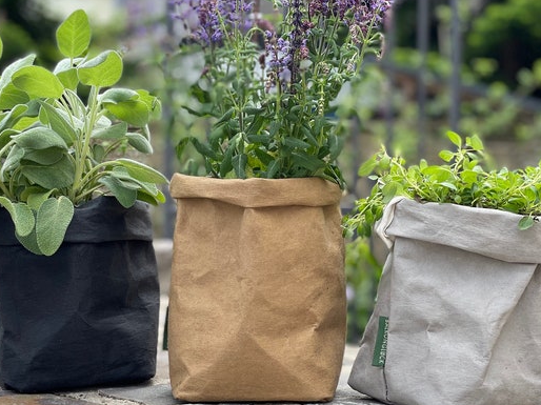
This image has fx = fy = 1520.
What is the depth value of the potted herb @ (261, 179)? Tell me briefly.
Estimated at 4.0ft.
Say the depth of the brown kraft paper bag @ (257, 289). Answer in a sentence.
The brown kraft paper bag @ (257, 289) sits about 4.0ft away.
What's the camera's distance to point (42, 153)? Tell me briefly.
4.1ft from the camera.
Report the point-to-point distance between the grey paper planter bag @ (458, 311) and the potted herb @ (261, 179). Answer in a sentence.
That's roughly 0.6ft.
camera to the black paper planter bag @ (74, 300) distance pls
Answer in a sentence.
That's 4.1ft.
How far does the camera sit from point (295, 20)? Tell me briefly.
Around 4.0ft.
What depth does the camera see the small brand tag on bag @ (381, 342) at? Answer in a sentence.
The camera is 4.1ft from the small brand tag on bag @ (381, 342).
